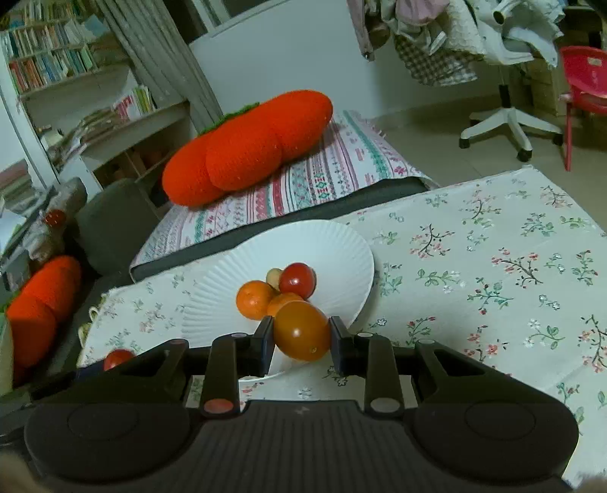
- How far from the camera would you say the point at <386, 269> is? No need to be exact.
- The estimated depth of the point at <386, 269> from the camera is 11 in.
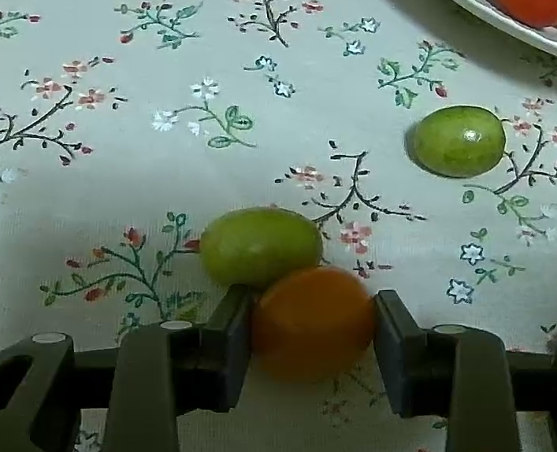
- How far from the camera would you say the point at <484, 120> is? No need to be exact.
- The estimated depth of the point at <484, 120> from the camera is 8 in.
